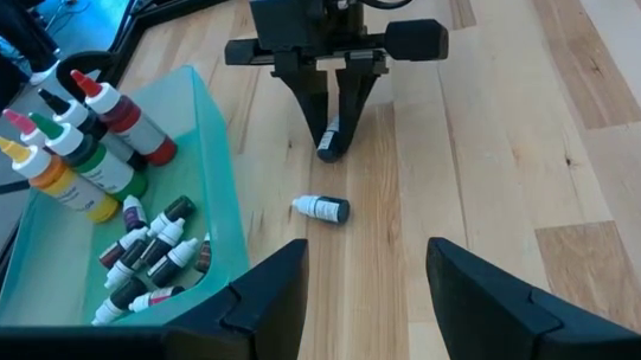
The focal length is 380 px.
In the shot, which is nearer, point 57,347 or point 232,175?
point 57,347

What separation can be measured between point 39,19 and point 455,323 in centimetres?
427.3

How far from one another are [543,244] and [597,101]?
5.07 inches

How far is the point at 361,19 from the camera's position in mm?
311

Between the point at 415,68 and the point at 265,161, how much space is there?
0.171 metres

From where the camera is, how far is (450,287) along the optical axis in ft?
0.286

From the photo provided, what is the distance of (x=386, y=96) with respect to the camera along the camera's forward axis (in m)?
0.365

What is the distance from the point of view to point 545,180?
0.863ft

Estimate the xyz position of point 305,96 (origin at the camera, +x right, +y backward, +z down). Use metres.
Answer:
(-0.013, -0.327, -0.070)

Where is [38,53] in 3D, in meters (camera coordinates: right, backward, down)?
(-2.197, -3.080, -0.983)

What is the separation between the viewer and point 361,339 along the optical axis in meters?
0.248

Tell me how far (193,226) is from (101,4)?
3.689 meters

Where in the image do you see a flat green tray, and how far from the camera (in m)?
(210, 152), 0.333 m

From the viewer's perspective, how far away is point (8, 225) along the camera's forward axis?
197.1cm

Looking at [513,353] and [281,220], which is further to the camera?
[281,220]

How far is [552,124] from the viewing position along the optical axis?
0.286 m

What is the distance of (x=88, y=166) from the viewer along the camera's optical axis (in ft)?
1.189

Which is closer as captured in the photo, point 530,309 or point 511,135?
point 530,309
